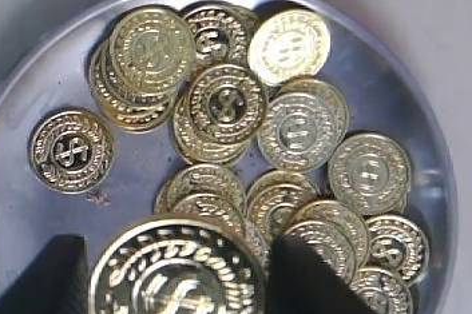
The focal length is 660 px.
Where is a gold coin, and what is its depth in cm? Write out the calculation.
Position in the image: (70, 143)
Opposite edges: (42, 121), (102, 181)
Size in pixels = sqrt((102 - 42)**2 + (181 - 121)**2) = 85 px
True size ~ 3.4 cm
Depth = focal length * true size / size in pixels = 660 * 3.4 / 85 = 26.4 cm
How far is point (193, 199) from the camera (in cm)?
26.7
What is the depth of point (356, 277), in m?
0.268
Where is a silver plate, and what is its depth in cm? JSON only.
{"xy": [7, 214], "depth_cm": 26.4}
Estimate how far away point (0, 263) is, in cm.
26.3
